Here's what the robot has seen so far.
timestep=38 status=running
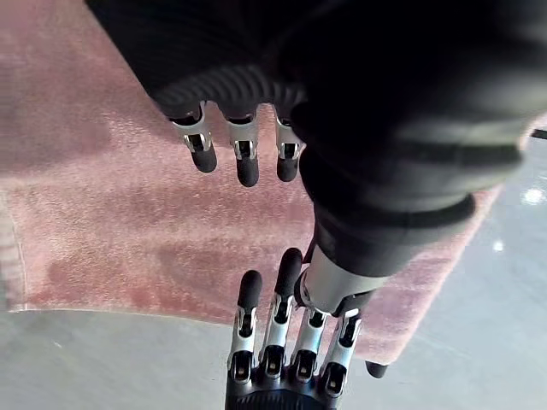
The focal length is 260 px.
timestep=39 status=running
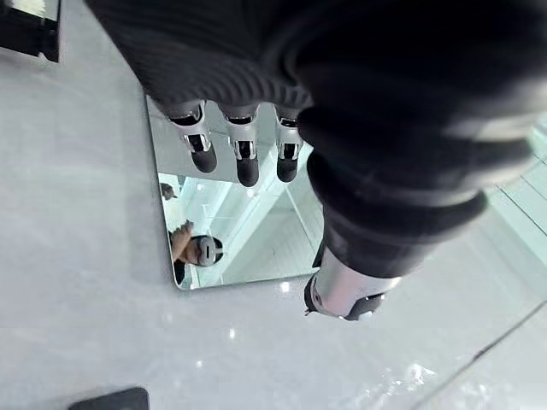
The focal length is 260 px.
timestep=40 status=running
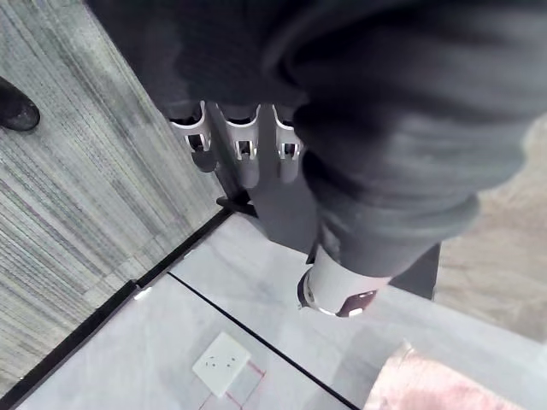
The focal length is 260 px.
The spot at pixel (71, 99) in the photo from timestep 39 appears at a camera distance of 0.35 meters.
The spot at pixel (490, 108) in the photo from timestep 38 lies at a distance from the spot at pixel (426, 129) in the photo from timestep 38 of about 0.01 meters.
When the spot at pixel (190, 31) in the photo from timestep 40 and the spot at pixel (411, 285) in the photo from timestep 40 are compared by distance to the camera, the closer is the spot at pixel (190, 31) in the photo from timestep 40.
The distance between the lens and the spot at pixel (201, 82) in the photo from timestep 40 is 0.08 meters.
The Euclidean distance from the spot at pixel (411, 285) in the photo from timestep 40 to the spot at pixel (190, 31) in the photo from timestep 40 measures 0.51 meters.
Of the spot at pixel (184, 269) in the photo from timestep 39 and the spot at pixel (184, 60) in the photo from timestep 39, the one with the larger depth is the spot at pixel (184, 269) in the photo from timestep 39.
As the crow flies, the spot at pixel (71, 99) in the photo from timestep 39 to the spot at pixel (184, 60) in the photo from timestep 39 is 0.40 meters.
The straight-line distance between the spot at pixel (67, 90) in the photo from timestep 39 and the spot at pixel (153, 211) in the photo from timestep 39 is 0.22 meters.
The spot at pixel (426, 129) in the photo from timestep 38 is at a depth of 0.05 meters.
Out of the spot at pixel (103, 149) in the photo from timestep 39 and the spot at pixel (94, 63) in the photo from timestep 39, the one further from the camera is the spot at pixel (94, 63) in the photo from timestep 39.
